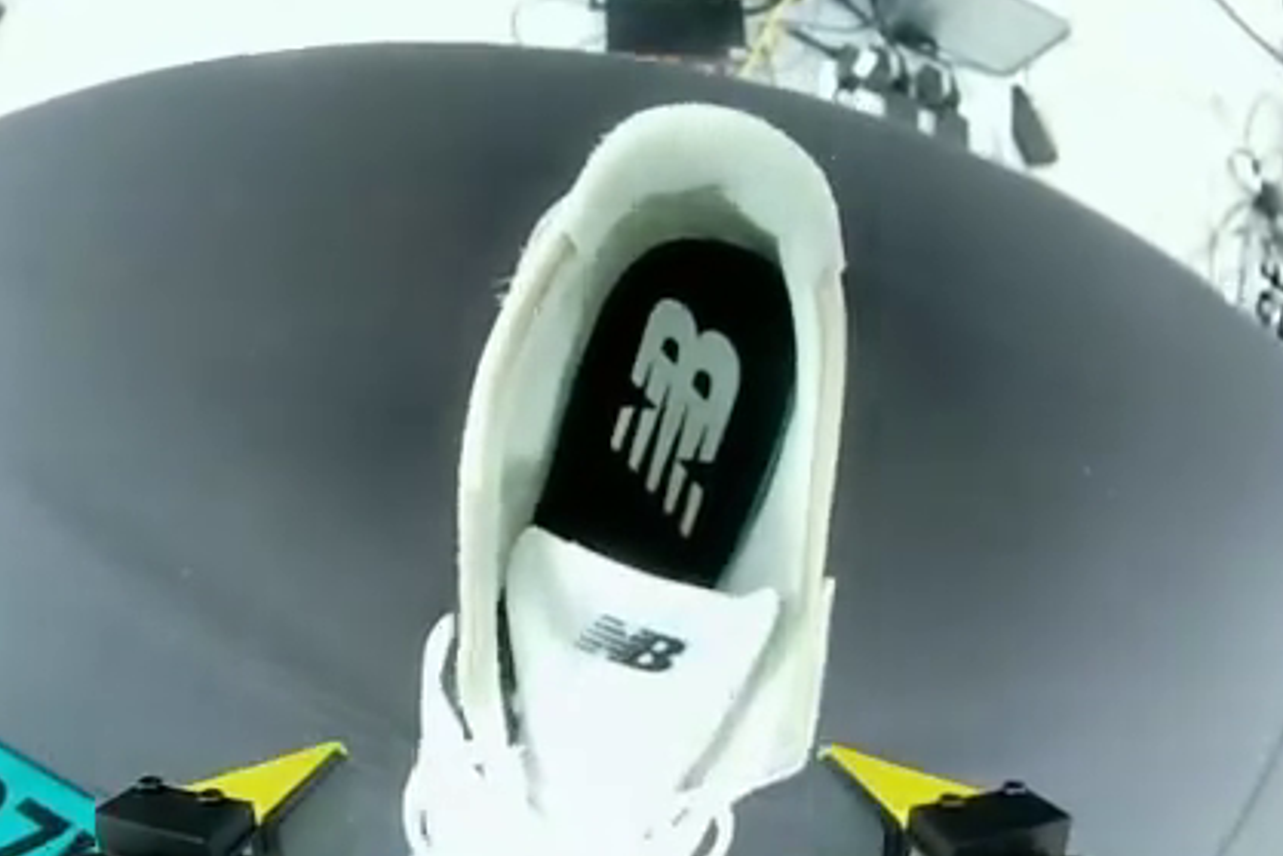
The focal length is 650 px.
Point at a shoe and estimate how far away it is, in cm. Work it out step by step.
Location: (624, 673)
Endpoints: (457, 519), (822, 568)
Span in the image = sqrt((822 - 457)**2 + (568 - 519)**2) = 368 px
Real span ~ 8.4 cm
Depth = focal length * real span / span in the image = 650 * 8.4 / 368 = 14.8 cm
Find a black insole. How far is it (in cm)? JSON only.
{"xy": [670, 428], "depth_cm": 17.3}
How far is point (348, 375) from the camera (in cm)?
21.6
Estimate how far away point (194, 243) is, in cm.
20.7
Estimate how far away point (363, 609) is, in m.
0.236
